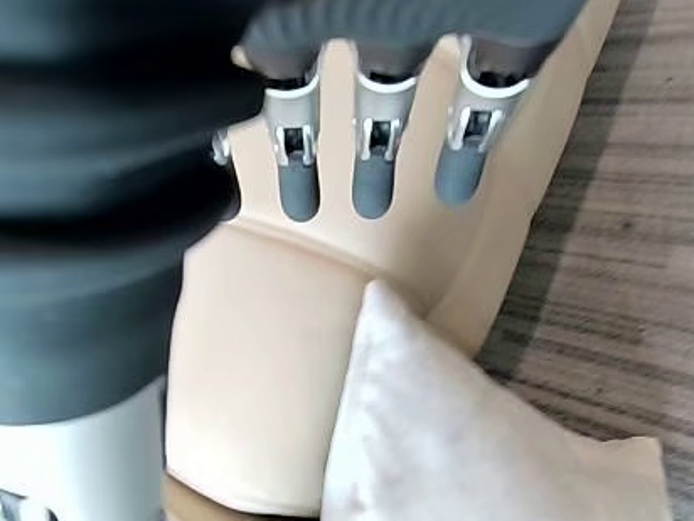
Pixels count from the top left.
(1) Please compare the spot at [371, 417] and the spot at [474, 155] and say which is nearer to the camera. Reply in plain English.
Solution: Weighing the spot at [371, 417] against the spot at [474, 155] for camera distance, the nearer is the spot at [474, 155].
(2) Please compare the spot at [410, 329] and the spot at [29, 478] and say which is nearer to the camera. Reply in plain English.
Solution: Weighing the spot at [410, 329] against the spot at [29, 478] for camera distance, the nearer is the spot at [29, 478].
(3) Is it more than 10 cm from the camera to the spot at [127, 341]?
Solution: nope
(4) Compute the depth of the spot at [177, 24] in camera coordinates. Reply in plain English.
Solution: The estimated depth of the spot at [177, 24] from the camera is 5.1 cm.
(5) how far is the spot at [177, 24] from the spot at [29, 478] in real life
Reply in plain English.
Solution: The distance separating the spot at [29, 478] and the spot at [177, 24] is roughly 5.8 cm.
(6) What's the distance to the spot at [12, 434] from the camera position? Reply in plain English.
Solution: From where the picture was taken, the spot at [12, 434] is about 5.9 cm away.
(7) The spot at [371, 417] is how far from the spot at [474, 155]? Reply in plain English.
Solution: Going straight from the spot at [474, 155] to the spot at [371, 417] covers 23.4 cm.
